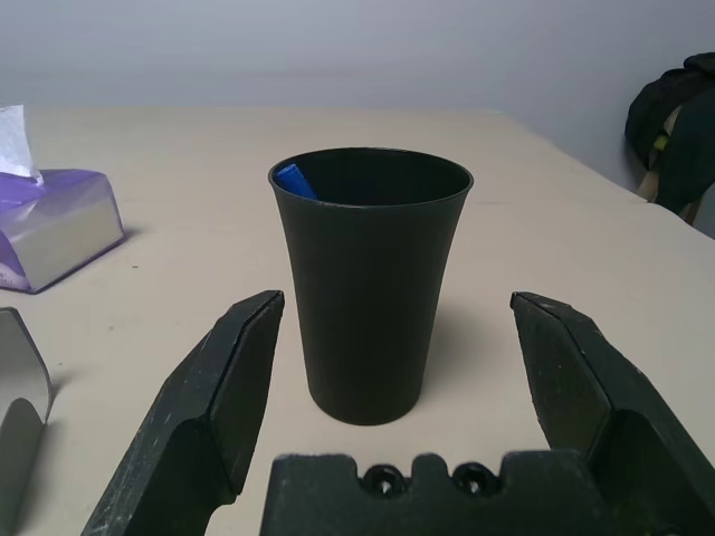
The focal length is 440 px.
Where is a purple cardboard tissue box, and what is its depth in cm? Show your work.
Location: (60, 222)
Endpoints: (62, 170), (62, 276)
Apparent size = 276 − 170 = 106 px
Physical size ≈ 8.1 cm
Depth = focal length × physical size ÷ apparent size = 440 × 8.1 ÷ 106 = 33.6 cm
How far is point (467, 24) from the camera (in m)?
1.295
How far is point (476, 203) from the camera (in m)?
0.477
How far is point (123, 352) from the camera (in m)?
0.253
